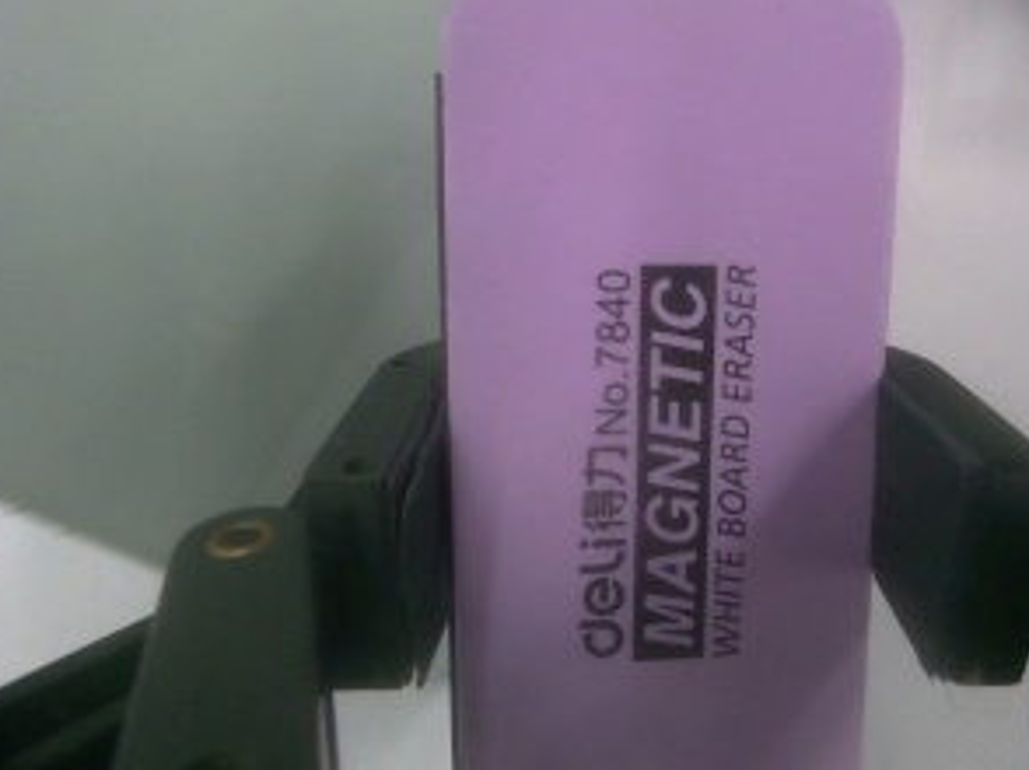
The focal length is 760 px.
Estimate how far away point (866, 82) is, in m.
0.081
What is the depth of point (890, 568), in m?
0.085
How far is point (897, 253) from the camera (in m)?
0.240
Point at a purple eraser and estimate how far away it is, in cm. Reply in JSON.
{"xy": [673, 92], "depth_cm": 7.6}
